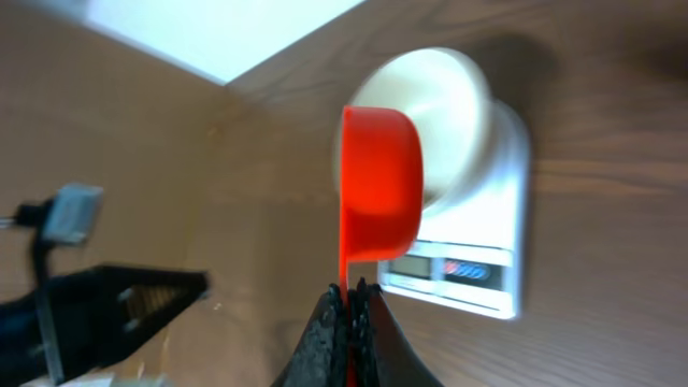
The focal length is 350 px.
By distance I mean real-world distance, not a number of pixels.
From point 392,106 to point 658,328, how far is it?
0.945ft

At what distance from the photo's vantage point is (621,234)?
0.877ft

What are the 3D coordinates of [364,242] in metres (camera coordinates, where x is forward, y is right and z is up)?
(0.092, 0.006, -0.013)

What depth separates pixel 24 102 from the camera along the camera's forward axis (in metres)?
0.74

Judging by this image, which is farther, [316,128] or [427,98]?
[316,128]

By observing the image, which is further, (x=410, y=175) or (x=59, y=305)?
(x=59, y=305)

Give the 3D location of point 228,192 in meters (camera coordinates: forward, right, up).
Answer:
(0.822, -0.264, -0.003)

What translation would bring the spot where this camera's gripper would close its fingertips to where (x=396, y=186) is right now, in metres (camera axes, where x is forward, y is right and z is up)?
(-0.002, 0.015, 0.036)

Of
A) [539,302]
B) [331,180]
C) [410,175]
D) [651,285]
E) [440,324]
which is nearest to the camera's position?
[410,175]

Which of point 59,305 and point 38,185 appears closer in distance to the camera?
point 59,305

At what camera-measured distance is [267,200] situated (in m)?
0.68

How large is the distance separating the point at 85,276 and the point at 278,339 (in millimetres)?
376

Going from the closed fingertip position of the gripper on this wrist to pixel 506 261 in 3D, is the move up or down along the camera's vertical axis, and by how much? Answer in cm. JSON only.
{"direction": "down", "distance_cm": 2.7}

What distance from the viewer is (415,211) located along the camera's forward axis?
0.10m

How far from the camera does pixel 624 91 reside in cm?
28.8

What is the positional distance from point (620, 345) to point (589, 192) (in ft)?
0.39

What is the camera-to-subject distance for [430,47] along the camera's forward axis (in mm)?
458

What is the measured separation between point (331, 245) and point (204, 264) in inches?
17.93

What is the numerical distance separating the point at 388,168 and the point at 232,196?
0.76 metres

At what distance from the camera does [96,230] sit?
82.3cm

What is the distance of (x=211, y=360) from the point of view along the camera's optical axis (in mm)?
702

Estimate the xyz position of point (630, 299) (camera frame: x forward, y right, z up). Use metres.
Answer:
(0.255, 0.214, -0.080)

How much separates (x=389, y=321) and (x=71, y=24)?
41.12 inches

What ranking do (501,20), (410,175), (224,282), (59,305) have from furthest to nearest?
(224,282)
(501,20)
(59,305)
(410,175)

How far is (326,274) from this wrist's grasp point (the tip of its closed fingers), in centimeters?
42.1

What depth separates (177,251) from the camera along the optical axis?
93.9 centimetres

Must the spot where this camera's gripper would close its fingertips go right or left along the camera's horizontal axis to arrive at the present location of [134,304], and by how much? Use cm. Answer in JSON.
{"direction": "left", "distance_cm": 14.5}
